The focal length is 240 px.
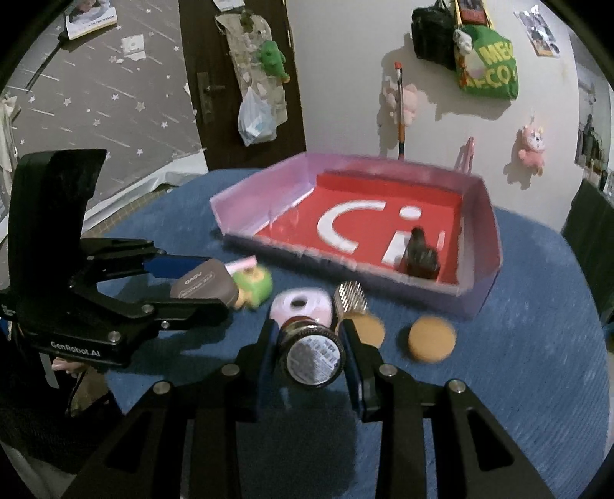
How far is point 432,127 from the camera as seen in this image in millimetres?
975

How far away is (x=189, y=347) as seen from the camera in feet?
0.624

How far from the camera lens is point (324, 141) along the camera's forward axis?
1.411 meters

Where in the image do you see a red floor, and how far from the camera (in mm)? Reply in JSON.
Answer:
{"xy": [396, 227], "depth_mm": 295}

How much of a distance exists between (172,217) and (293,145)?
1191 mm

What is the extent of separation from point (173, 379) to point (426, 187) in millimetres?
402

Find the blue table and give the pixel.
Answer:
(518, 384)

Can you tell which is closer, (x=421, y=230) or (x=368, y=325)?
(x=368, y=325)

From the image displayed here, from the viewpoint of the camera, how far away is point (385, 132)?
1.153m

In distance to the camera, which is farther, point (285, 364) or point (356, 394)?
point (285, 364)

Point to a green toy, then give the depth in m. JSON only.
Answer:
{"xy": [255, 286], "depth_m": 0.204}

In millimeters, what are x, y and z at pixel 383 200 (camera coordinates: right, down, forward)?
(122, -104, 352)

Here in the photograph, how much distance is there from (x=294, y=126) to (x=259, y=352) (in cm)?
155.8

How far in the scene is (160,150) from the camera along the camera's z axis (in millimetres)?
669

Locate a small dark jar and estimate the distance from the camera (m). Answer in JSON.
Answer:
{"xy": [311, 357], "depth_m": 0.097}

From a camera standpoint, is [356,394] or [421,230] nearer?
[356,394]

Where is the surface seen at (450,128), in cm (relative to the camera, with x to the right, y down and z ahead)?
(75.8, -73.1, 92.1)

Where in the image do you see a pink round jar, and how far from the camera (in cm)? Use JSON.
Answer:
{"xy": [303, 307], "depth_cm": 18.2}

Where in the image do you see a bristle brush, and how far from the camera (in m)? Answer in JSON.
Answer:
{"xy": [349, 296], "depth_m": 0.187}

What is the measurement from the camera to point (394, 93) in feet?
3.001

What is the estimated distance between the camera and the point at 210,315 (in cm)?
13.2

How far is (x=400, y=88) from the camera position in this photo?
2.813ft

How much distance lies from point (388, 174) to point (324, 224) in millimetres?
141
